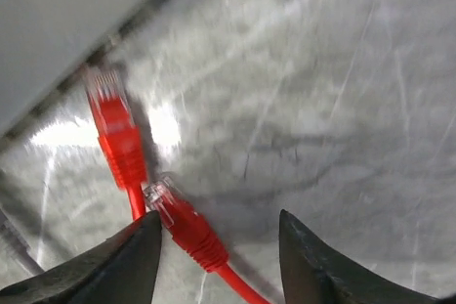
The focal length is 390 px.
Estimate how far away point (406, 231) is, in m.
0.153
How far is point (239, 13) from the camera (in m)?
0.128
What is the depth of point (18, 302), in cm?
6.5
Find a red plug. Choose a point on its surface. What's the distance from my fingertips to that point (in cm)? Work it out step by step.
Where the fingertips would meet: pixel (218, 221), depth ≈ 14.9 cm
Red plug: pixel (119, 132), depth ≈ 13.8 cm
Ahead = object depth − fingertip depth = 13.8 − 14.9 = -1.1 cm
Right of the fingertips ≈ -3.5 cm
Down from the fingertips ≈ -3.3 cm
Total distance = √(ahead² + right² + down²) = √((-1.1)² + (-3.5)² + (-3.3)²) = 4.9 cm
